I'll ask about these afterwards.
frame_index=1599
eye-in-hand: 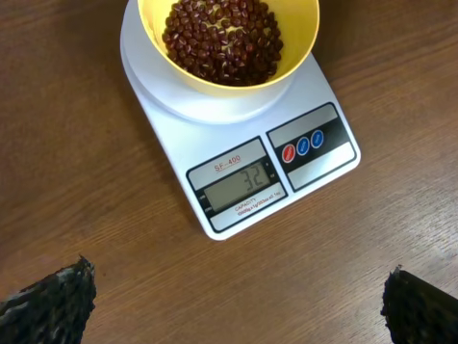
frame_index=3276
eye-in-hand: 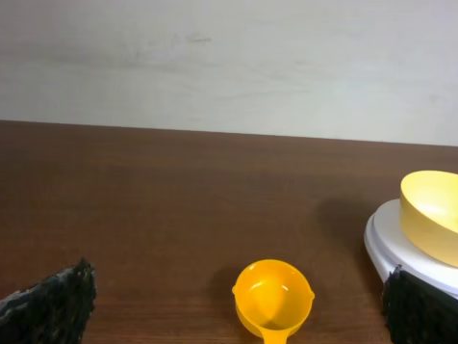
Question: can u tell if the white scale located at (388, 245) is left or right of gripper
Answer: Right

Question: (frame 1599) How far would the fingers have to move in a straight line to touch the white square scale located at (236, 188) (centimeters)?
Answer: 16.0 centimetres

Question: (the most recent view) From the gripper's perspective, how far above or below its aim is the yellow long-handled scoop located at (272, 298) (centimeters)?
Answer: Down by 15.2 centimetres

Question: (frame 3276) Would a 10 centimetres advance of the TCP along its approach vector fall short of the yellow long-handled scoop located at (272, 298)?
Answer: Yes

